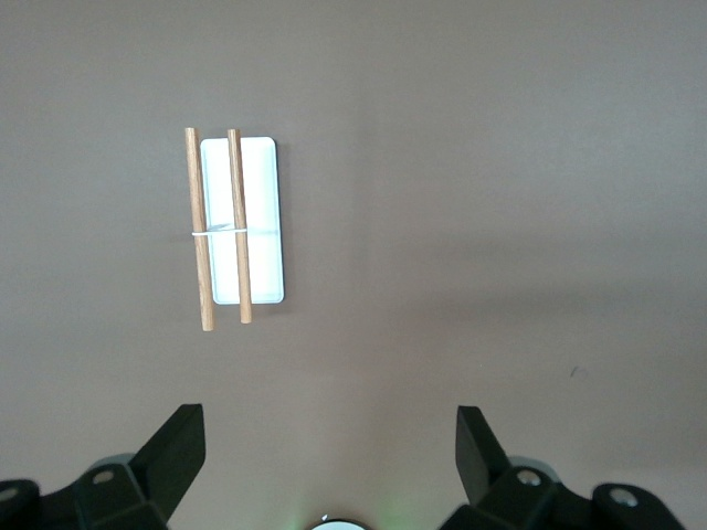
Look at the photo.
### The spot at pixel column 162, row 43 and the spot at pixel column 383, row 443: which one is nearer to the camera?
Out of the spot at pixel column 162, row 43 and the spot at pixel column 383, row 443, closest to the camera is the spot at pixel column 162, row 43.

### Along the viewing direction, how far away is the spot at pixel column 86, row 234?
The range from the camera to the spot at pixel column 86, row 234 is 63.4 cm.

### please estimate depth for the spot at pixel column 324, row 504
Looking through the camera, the spot at pixel column 324, row 504 is about 70.3 cm away.

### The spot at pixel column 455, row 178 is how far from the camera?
The depth of the spot at pixel column 455, row 178 is 61.6 cm.

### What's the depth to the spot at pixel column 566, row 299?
The camera is separated from the spot at pixel column 566, row 299 by 64.4 cm.

